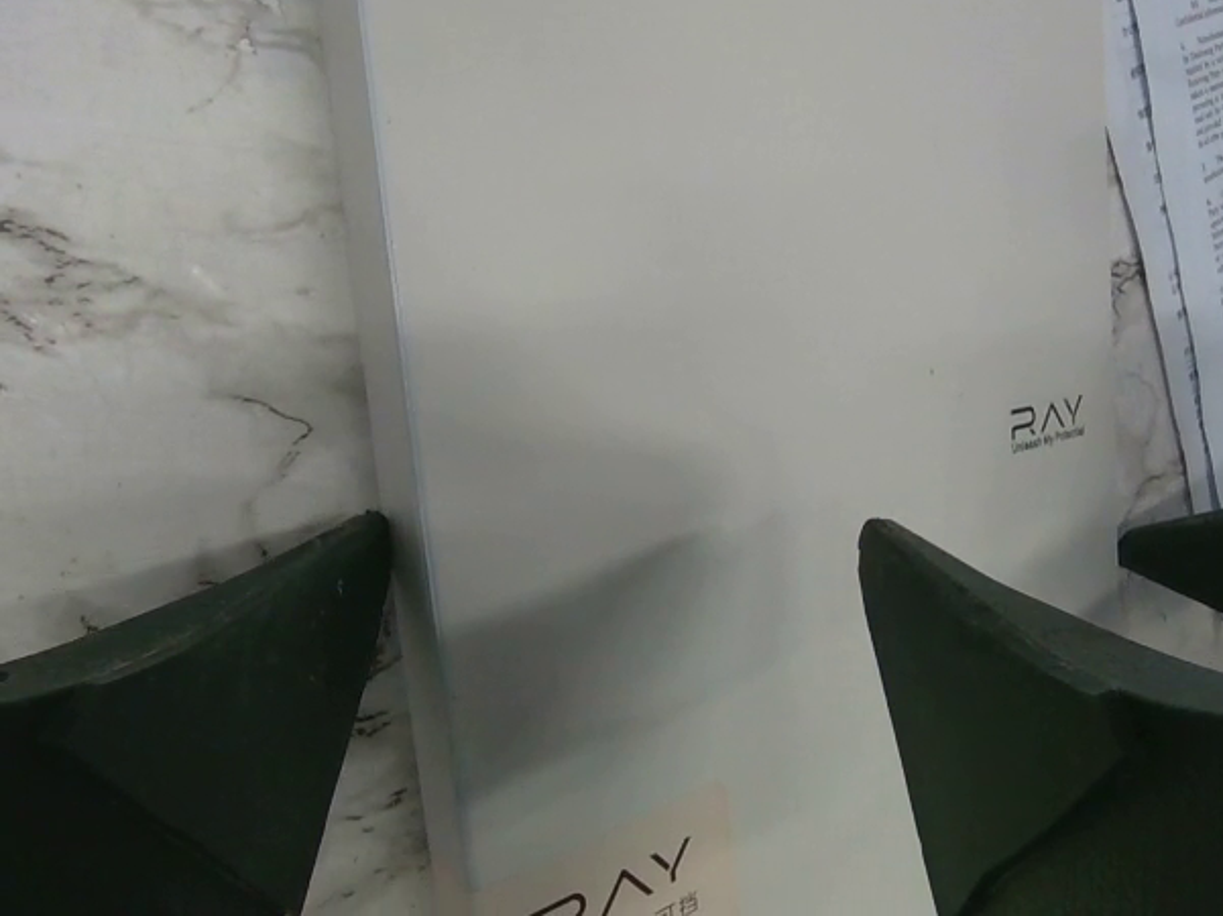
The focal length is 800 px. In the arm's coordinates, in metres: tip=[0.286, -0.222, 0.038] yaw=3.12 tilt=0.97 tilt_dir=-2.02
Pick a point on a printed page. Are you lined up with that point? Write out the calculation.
Printed page: pixel (1217, 5)
Where the gripper would land if lowered straight down: (599, 532)
Error right in the picture ≈ 0.262 m
Error up in the picture ≈ 0.175 m
Picture right, in the arm's axes = (cos(yaw), sin(yaw)) = (cos(3.12), sin(3.12)) = (-1.000, 0.022)
Picture up, in the arm's axes = (-sin(yaw), cos(yaw)) = (-0.022, -1.000)
Move = error right × picture right + error up × picture up = 0.262 × (-1.000, 0.022) + 0.175 × (-0.022, -1.000) = (-0.266, -0.169) m
New position = tip + move = (0.286, -0.222) + (-0.266, -0.169) = (0.020, -0.391) m
Distance to move = √((-0.266)² + (-0.169)²) = 0.315 m
Lined up (within 0.02 m)? 0.315 ≥ 0.02, so no
